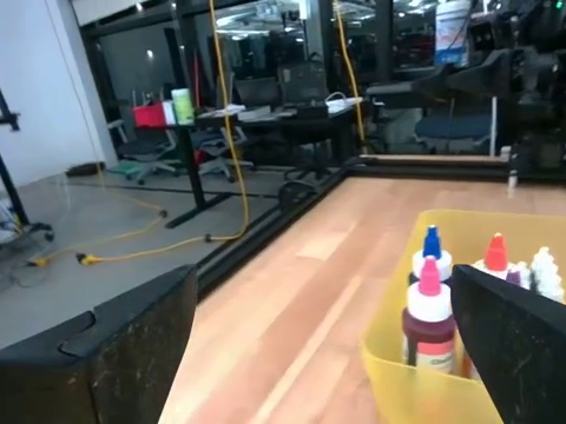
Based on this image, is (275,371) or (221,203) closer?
(275,371)

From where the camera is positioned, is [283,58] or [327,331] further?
[283,58]

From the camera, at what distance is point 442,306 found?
23.3cm

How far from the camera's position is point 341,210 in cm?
64.7

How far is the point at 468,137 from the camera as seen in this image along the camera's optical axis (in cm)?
241.2

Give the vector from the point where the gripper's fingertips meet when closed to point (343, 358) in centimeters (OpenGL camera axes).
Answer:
(4.0, -10.8, -22.1)

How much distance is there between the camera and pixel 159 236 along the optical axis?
9.136ft

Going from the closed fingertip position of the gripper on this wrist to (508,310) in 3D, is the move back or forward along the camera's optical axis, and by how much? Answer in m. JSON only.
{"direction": "back", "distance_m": 0.030}

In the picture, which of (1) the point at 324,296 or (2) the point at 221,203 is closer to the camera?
(1) the point at 324,296

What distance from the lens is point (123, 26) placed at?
4.287 metres

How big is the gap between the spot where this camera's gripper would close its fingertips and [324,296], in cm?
32.2

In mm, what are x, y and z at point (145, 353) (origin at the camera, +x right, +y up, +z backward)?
(-27, -28, -76)

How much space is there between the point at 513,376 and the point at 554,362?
0.043ft

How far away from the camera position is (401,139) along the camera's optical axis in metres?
3.022

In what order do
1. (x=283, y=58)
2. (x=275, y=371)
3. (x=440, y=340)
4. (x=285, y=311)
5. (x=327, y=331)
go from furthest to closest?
(x=283, y=58) > (x=285, y=311) > (x=327, y=331) > (x=275, y=371) > (x=440, y=340)

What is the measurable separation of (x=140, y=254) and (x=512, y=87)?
7.899 ft

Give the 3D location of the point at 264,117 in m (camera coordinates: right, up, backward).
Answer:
(-0.109, 0.575, -2.330)

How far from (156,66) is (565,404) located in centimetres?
483.9

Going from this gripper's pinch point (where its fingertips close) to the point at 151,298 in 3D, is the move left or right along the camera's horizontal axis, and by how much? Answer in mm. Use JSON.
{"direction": "left", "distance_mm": 40}

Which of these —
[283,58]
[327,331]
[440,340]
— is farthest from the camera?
[283,58]

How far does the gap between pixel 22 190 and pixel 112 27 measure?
2.048 metres

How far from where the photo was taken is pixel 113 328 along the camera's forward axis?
0.220 feet

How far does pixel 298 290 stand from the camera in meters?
0.438

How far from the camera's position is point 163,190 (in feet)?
12.553

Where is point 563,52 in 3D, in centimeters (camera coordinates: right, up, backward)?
(38.6, 22.0, -51.4)

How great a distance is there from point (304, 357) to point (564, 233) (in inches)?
11.56

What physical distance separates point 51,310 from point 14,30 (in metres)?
3.312
